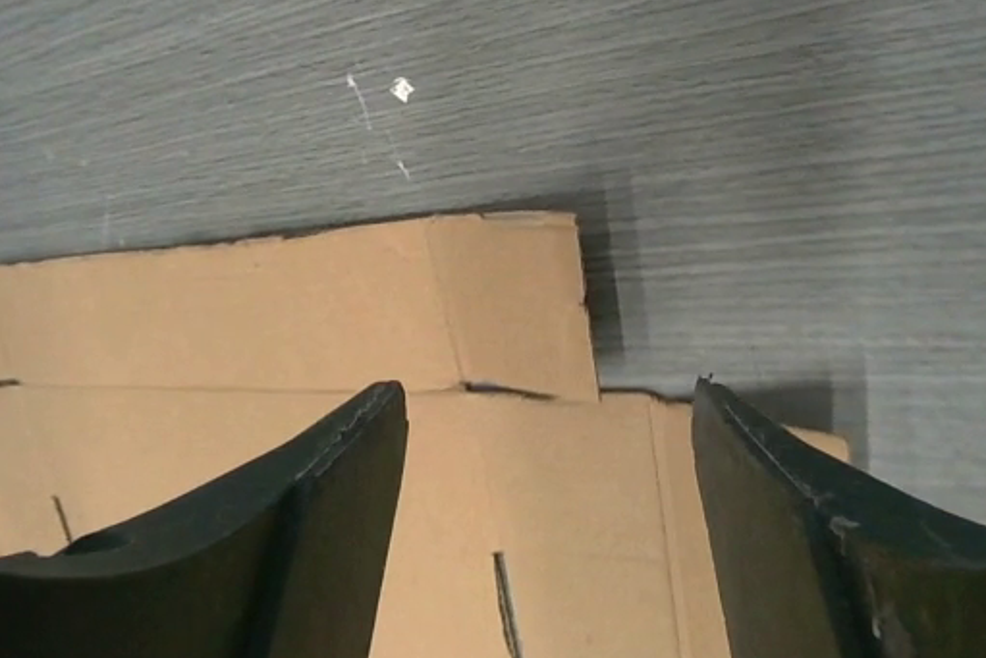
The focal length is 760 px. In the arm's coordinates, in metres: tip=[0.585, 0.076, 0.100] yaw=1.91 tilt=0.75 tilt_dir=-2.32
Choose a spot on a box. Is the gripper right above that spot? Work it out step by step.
Box: at (548, 626)
Going straight down, the gripper lands at: (651, 309)
Error right in the image ≈ -0.036 m
Error up in the image ≈ -0.121 m
Image right, in the arm's axes = (cos(yaw), sin(yaw)) = (cos(1.91), sin(1.91)) = (-0.333, 0.943)
Image up, in the arm's axes = (-sin(yaw), cos(yaw)) = (-0.943, -0.333)
Move = error right × image right + error up × image up = -0.036 × (-0.333, 0.943) + (-0.121) × (-0.943, -0.333) = (0.126, 0.006) m
New position = tip + move = (0.585, 0.076) + (0.126, 0.006) = (0.711, 0.082) m
Distance to move = √(0.126² + 0.006²) = 0.126 m
Lined up (within 0.02 m)? 0.126 ≥ 0.02, so no
